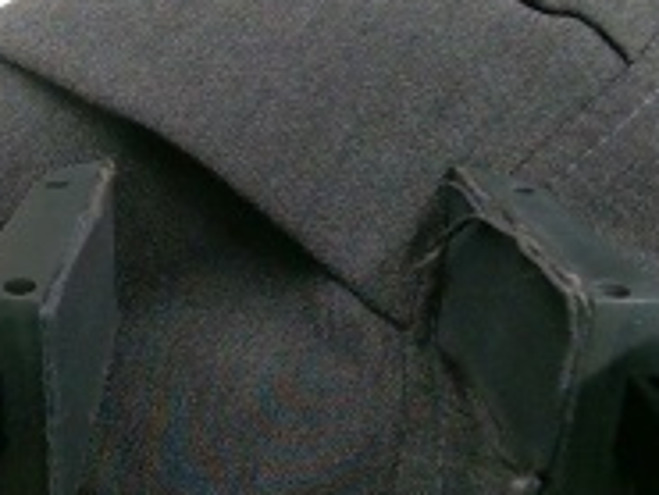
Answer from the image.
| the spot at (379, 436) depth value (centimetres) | 10.0 |
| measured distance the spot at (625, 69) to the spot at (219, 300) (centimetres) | 9.8 |
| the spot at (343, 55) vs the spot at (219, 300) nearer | spot at (219, 300) |
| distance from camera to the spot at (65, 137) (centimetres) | 10.6 |
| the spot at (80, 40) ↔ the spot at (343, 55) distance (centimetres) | 4.4 |
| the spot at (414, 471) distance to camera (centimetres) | 9.9 |
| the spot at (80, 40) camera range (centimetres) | 11.3 |
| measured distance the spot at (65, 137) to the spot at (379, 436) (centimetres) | 5.9 |
